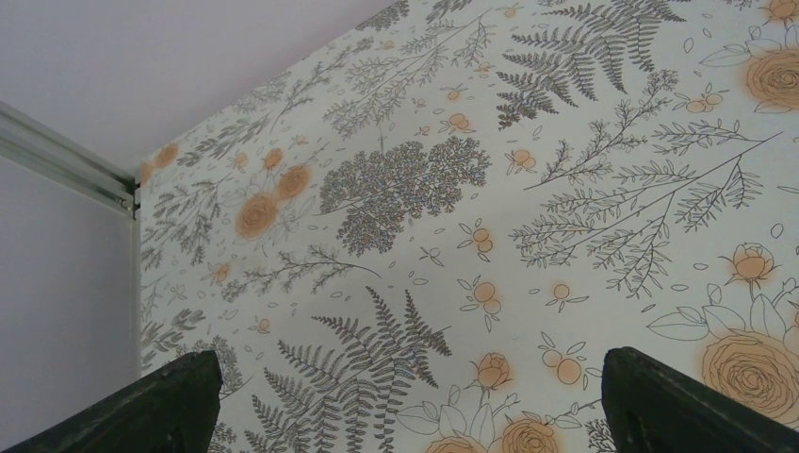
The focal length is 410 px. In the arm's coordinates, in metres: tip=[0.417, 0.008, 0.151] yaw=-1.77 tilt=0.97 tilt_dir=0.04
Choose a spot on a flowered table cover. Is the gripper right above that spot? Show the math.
Flowered table cover: pixel (489, 202)
Spot straight below the gripper: (500, 411)
Offset right in the image ~ 0.008 m (measured in the arm's xy plane; from this camera angle, the point appears left of the landing spot)
Offset up in the image ~ 0.123 m
Image right, in the arm's axes = (cos(yaw), sin(yaw)) = (cos(-1.77), sin(-1.77)) = (-0.198, -0.980)
Image up, in the arm's axes = (-sin(yaw), cos(yaw)) = (0.980, -0.198)
Move = offset right * image right + offset up * image up = 0.008 * (-0.198, -0.980) + 0.123 * (0.980, -0.198) = (0.119, -0.032) m
Target = tip + move = (0.417, 0.008) + (0.119, -0.032) = (0.536, -0.024) m
Length of the move = sqrt(0.119**2 + (-0.032)**2) = 0.123 m
Lined up (within 0.02 m)? 0.123 >= 0.02, so no
